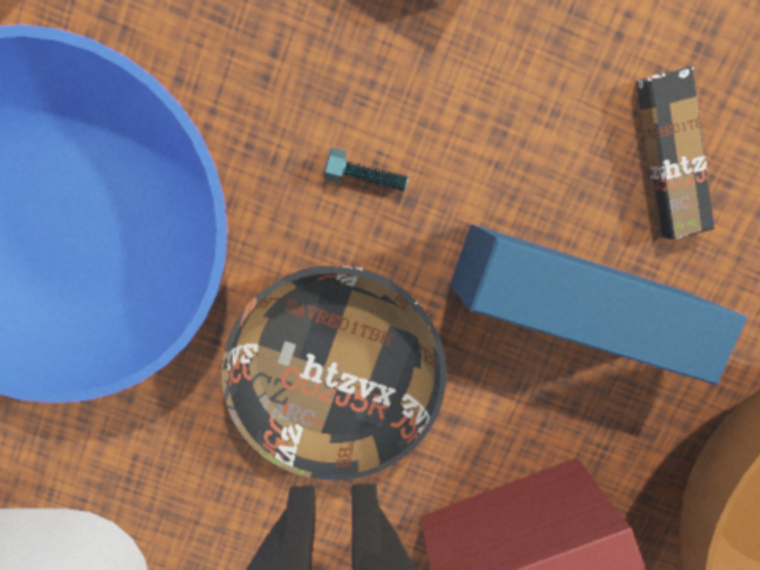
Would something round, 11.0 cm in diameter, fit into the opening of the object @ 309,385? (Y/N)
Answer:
N
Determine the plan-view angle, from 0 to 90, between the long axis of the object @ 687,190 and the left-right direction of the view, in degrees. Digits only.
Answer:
76
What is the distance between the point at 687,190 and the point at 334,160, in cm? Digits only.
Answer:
11.5
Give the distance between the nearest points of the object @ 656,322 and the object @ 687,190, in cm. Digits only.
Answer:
1.5
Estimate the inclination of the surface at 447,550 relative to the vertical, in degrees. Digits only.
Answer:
0
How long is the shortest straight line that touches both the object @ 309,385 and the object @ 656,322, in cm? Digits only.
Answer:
1.1
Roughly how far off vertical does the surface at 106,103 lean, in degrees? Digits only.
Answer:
47
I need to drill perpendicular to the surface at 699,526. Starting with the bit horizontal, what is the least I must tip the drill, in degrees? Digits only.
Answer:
7
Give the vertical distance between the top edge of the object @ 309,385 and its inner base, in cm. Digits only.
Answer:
1.6
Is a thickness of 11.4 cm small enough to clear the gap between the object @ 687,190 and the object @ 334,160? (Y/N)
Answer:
N
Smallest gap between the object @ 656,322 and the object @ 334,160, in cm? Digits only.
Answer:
2.6
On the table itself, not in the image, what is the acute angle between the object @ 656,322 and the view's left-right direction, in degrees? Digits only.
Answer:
18
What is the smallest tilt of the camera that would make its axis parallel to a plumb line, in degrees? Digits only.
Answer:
12
